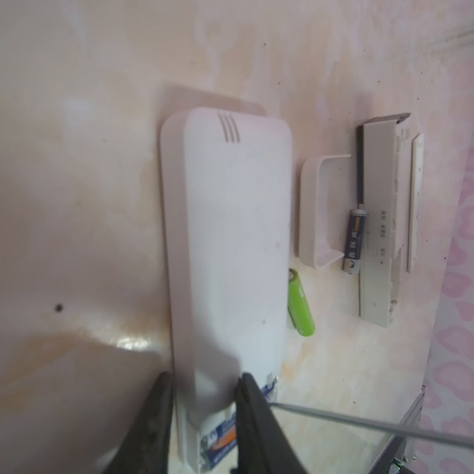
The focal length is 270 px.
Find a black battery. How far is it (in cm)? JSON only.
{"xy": [354, 240], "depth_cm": 18.4}
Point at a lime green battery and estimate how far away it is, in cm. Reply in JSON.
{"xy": [301, 303], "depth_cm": 14.0}
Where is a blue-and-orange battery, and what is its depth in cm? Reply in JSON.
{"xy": [219, 439], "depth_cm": 10.1}
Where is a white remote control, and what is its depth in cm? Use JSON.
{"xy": [224, 246], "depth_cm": 8.5}
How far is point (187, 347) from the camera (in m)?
0.088
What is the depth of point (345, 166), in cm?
17.2
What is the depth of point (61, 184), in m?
0.067
